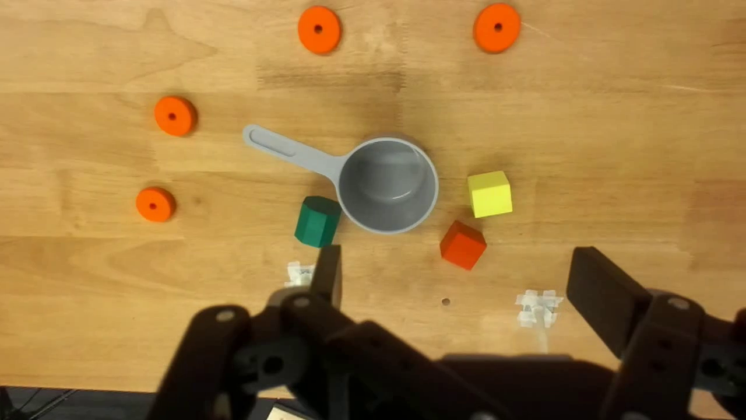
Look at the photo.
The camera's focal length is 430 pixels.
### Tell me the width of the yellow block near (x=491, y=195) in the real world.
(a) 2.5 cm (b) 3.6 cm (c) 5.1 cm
(b) 3.6 cm

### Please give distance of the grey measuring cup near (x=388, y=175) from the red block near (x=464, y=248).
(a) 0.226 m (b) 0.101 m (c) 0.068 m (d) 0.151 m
(b) 0.101 m

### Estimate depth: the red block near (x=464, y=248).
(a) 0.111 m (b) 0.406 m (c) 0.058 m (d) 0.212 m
(b) 0.406 m

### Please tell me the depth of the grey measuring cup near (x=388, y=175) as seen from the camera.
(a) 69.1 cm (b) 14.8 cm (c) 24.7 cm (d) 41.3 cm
(d) 41.3 cm

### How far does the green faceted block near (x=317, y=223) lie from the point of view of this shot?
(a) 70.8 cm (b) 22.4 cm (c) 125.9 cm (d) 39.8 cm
(d) 39.8 cm

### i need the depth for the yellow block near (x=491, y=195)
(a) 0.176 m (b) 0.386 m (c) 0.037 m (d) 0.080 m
(b) 0.386 m

